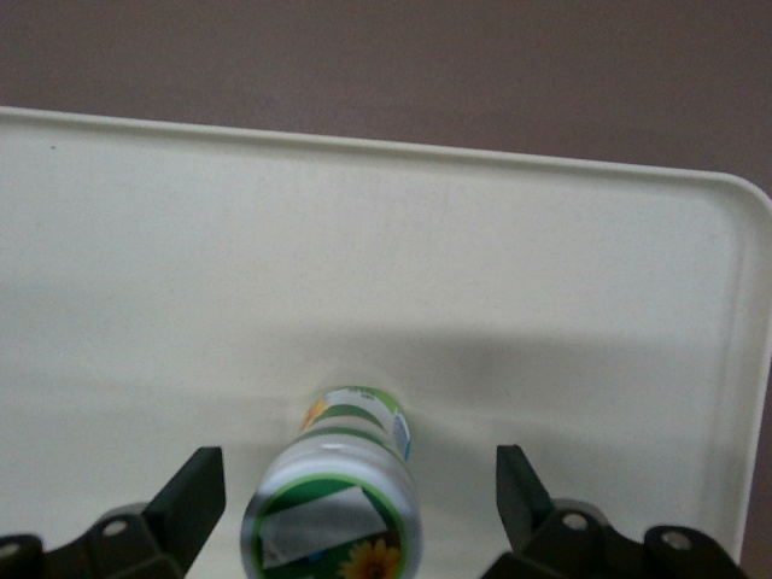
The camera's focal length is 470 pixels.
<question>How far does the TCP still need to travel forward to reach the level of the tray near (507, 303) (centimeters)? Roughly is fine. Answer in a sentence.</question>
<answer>In the gripper's forward direction, the gap from the tips to the tray near (507, 303) measures 7cm.</answer>
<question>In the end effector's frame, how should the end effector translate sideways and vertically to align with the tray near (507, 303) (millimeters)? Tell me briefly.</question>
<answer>It's 63mm right and 39mm up.</answer>
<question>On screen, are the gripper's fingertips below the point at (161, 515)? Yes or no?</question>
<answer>No.</answer>
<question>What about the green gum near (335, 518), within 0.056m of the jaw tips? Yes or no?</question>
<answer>yes</answer>
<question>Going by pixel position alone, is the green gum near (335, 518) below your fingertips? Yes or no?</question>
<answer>Yes.</answer>
